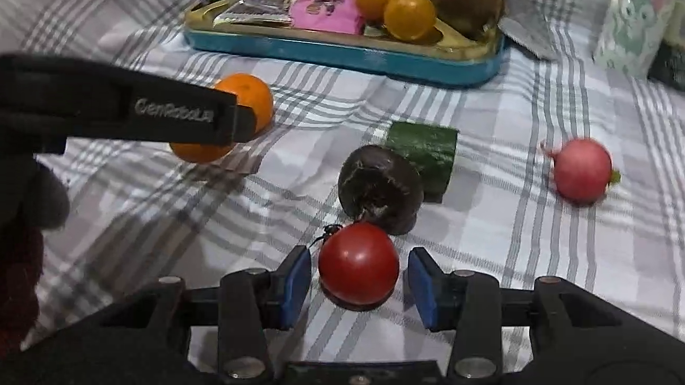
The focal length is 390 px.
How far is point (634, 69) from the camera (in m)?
0.311
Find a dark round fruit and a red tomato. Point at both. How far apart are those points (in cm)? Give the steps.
Dark round fruit: pixel (381, 190), depth: about 16.8 cm
Red tomato: pixel (359, 264), depth: about 12.8 cm
Difference in the image plane: about 2.4 cm
Depth difference = 16.8 - 12.8 = 4.0 cm
Distance = sqrt(difference in the image plane^2 + depth difference^2) = sqrt(2.4^2 + 4.0^2) = 4.7 cm
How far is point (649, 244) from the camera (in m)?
0.175
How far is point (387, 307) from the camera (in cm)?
16.2
